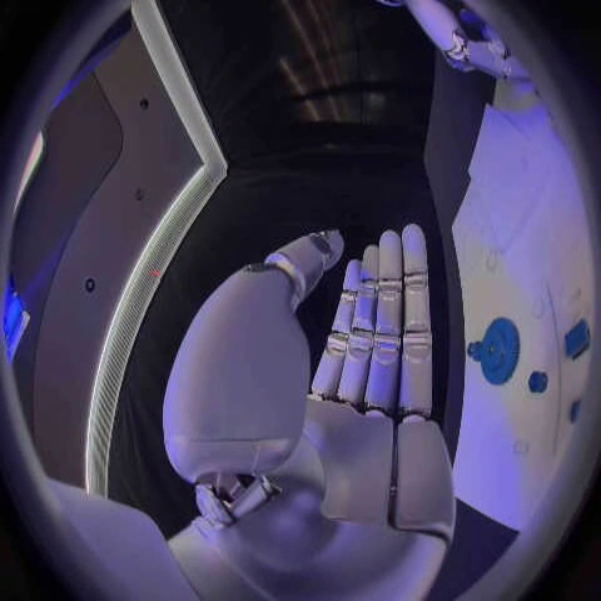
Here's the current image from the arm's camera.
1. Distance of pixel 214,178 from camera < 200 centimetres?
Yes.
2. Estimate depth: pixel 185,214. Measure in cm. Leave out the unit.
123
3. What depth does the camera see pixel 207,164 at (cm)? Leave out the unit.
127
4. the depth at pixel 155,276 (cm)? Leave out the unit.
112
